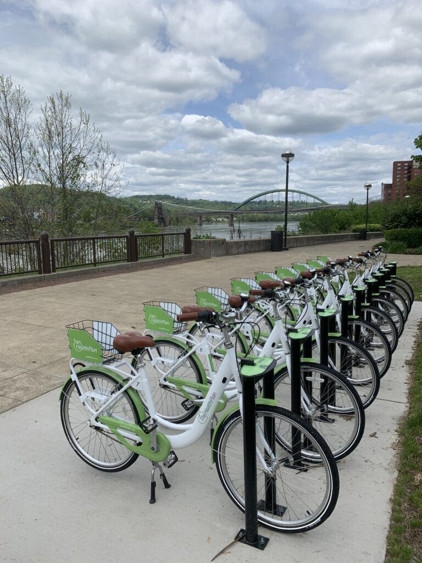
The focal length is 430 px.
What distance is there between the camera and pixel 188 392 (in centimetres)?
322

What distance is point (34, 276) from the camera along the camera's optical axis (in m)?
10.8

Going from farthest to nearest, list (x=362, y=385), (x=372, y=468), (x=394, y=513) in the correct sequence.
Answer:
(x=362, y=385), (x=372, y=468), (x=394, y=513)

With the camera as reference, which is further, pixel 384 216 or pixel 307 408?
pixel 384 216

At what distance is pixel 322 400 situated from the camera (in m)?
3.11

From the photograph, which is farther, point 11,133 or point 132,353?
point 11,133

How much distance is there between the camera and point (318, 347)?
373cm

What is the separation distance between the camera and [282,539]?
224cm

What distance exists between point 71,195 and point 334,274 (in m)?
13.6

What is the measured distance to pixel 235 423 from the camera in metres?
2.33

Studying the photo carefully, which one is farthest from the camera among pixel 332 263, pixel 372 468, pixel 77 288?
pixel 77 288

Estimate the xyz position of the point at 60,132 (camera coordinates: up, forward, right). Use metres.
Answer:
(5.32, 15.37, -5.38)

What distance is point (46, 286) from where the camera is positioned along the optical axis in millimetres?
10109

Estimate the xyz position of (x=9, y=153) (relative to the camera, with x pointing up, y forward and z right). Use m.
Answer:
(4.35, 14.55, -6.85)

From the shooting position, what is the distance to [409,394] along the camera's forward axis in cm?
394

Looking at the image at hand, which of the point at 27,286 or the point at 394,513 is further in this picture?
the point at 27,286

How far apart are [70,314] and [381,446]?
551 cm

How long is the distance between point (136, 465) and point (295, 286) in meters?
1.92

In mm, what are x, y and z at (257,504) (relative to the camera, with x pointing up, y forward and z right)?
(-1241, 2385, 261)

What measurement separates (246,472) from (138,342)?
92 centimetres

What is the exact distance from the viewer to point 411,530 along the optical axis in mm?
2234

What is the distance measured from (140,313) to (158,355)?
3.33 meters

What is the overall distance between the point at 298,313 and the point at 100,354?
2.25 meters
